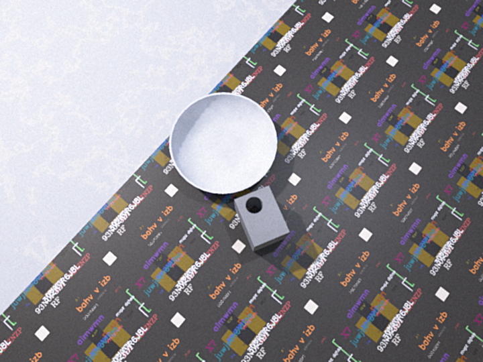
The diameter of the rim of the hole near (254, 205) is 0.028 metres.
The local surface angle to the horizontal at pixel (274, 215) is 0 deg.
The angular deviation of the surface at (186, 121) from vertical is 43 deg.
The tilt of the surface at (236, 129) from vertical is 88 deg.
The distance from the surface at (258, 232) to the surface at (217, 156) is 0.173 metres.
